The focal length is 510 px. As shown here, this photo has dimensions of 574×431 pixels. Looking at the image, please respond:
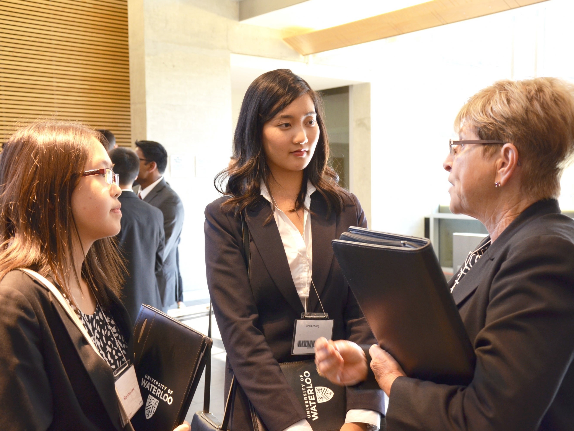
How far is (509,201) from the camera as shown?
1199mm

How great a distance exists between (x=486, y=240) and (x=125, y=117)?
643 cm

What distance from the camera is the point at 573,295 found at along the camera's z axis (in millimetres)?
952

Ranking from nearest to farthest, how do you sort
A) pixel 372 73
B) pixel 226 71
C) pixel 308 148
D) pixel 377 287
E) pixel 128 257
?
1. pixel 377 287
2. pixel 308 148
3. pixel 128 257
4. pixel 226 71
5. pixel 372 73

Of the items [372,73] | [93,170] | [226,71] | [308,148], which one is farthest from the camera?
[372,73]

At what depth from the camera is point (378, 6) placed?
6.88 meters

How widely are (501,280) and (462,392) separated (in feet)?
0.82

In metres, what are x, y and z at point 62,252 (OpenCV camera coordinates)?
(-0.57, 0.09, 1.31)

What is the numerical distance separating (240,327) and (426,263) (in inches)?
28.8

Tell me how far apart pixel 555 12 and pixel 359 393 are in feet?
27.7

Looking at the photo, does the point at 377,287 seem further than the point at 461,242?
No

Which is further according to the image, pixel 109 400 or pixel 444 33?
pixel 444 33

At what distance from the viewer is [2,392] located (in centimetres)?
104

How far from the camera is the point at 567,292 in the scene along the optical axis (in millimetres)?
952

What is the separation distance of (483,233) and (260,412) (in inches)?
323

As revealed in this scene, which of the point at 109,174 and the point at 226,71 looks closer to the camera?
the point at 109,174

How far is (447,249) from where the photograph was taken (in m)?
9.86

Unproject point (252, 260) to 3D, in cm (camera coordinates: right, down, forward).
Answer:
(-11, 14, 163)

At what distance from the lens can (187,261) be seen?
6938 mm

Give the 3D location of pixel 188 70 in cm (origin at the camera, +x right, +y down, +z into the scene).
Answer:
(-132, -193, 682)

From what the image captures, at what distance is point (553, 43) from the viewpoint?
318 inches

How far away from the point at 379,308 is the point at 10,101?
21.0 feet

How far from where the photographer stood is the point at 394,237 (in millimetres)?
1064
